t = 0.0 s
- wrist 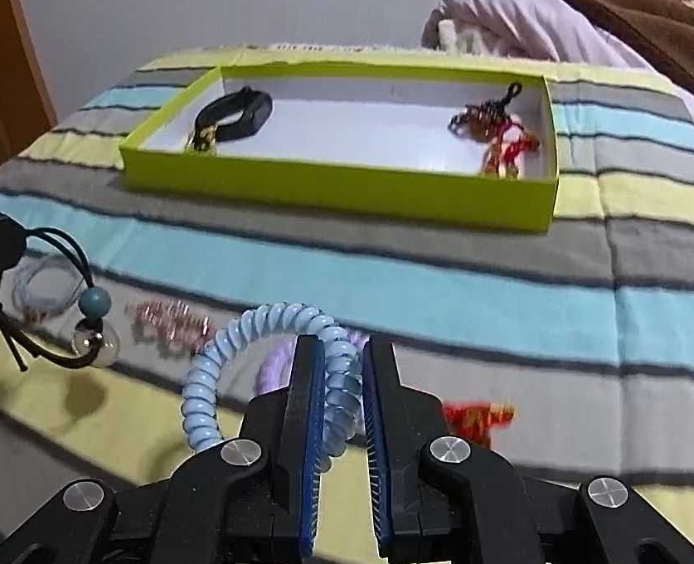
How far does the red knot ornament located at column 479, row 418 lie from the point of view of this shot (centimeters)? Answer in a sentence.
Relative to the camera, the red knot ornament located at column 479, row 418 sits at a depth of 17.1 cm.

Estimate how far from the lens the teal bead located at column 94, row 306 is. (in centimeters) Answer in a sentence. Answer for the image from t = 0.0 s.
The range from the camera to the teal bead located at column 94, row 306 is 19.2 cm.

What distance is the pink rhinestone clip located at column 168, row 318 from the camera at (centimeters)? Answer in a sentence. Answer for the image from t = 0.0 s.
Seen from the camera, the pink rhinestone clip located at column 168, row 318 lies at a depth of 24.3 cm.

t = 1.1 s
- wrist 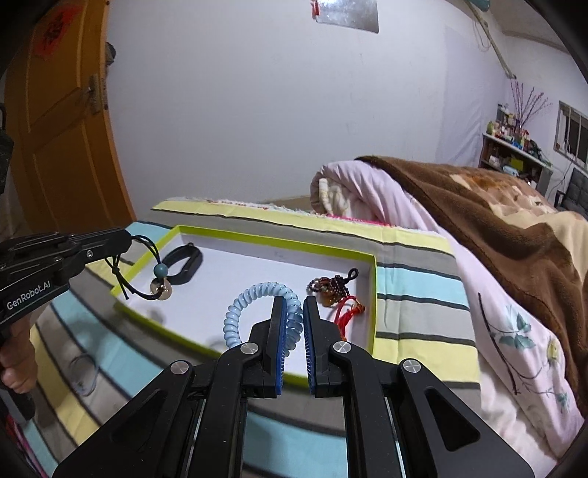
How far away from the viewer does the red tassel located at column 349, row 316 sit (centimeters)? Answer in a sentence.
The scene depth at the red tassel located at column 349, row 316 is 21.1 cm.

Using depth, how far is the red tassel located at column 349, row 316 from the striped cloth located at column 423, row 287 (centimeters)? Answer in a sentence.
A straight line from the red tassel located at column 349, row 316 to the striped cloth located at column 423, row 287 would be 10.8 cm long.

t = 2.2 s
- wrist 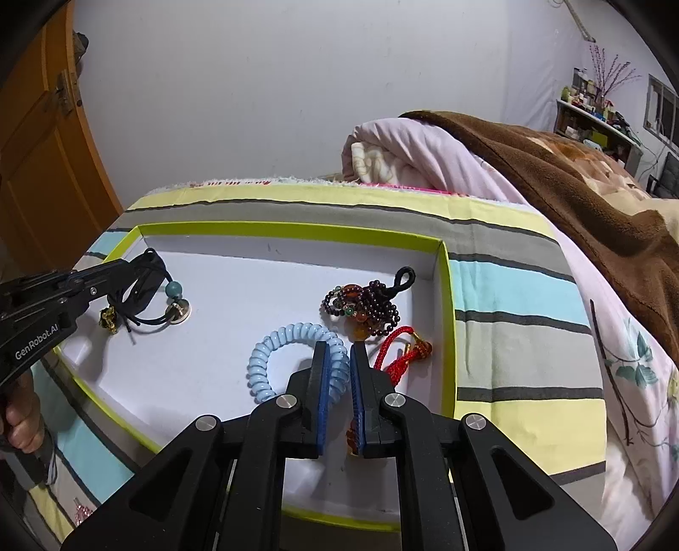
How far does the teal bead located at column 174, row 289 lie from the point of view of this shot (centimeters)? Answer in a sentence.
The teal bead located at column 174, row 289 appears at a camera distance of 16.3 cm.

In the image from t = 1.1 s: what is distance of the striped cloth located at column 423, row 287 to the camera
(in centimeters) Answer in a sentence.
Measured from the camera, the striped cloth located at column 423, row 287 is 24.0 cm away.

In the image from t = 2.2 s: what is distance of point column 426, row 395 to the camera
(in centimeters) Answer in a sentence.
From where the picture was taken, point column 426, row 395 is about 11.6 cm away.

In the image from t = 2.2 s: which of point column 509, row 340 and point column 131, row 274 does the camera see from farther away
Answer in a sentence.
Of point column 509, row 340 and point column 131, row 274, the one sitting further away is point column 131, row 274.

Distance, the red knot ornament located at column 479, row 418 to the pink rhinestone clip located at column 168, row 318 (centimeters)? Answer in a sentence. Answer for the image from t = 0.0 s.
distance from the red knot ornament located at column 479, row 418 to the pink rhinestone clip located at column 168, row 318 is roughly 15.5 cm

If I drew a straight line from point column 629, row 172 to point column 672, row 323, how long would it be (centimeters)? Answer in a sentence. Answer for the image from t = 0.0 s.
From point column 629, row 172 to point column 672, row 323 it is 12.6 cm.

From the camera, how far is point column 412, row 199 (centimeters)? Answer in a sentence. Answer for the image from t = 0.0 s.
Relative to the camera, point column 412, row 199 sits at a depth of 27.2 cm.

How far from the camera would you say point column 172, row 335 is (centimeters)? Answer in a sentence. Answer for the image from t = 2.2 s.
The distance from the camera to point column 172, row 335 is 15.1 cm.

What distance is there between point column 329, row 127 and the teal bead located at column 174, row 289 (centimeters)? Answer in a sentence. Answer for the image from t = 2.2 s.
The teal bead located at column 174, row 289 lies at a distance from point column 329, row 127 of about 113.1 cm.

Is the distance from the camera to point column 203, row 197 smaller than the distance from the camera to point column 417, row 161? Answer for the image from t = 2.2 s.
yep

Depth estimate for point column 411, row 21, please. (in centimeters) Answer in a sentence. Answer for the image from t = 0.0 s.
The photo places point column 411, row 21 at a depth of 132.8 cm.

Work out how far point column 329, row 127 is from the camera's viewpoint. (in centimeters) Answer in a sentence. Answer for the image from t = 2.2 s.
Point column 329, row 127 is at a depth of 103.4 cm.

